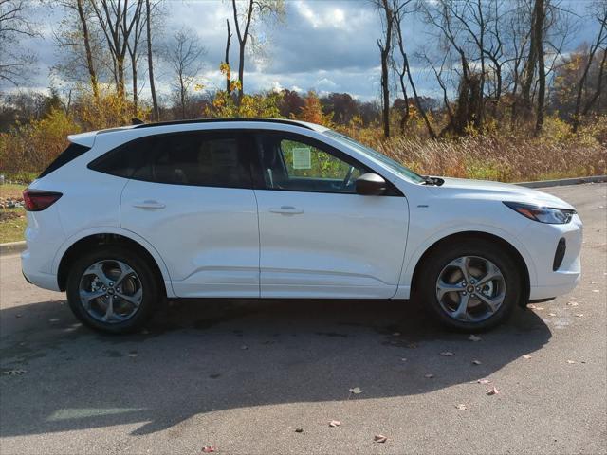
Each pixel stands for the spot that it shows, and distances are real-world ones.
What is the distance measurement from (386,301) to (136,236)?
253cm

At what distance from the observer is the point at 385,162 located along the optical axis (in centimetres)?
476

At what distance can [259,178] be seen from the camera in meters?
4.48

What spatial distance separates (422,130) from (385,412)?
3237cm

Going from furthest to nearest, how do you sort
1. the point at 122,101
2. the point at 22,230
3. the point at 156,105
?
the point at 156,105 → the point at 122,101 → the point at 22,230

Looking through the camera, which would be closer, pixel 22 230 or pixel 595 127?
pixel 22 230

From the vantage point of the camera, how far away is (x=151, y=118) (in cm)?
3569

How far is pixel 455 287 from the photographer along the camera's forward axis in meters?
4.41

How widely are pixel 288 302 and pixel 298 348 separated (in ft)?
4.07

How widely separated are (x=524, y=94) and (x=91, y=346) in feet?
101

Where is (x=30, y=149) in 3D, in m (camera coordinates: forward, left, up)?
(21.62, 10.98, 3.15)

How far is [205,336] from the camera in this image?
15.4ft

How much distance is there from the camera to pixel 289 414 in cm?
330

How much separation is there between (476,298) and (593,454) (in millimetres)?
1755

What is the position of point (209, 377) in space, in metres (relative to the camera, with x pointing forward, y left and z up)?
(3.86, 0.68, -1.08)

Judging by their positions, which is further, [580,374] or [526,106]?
[526,106]

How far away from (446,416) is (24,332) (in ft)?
12.5

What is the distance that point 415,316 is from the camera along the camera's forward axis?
5047 millimetres

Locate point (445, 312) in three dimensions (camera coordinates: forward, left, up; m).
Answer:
(4.44, -1.17, -0.70)

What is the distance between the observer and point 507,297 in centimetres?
439

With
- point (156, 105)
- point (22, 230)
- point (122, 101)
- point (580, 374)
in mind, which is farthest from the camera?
point (156, 105)

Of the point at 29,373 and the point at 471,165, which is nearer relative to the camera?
the point at 29,373

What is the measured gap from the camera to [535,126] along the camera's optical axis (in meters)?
25.8
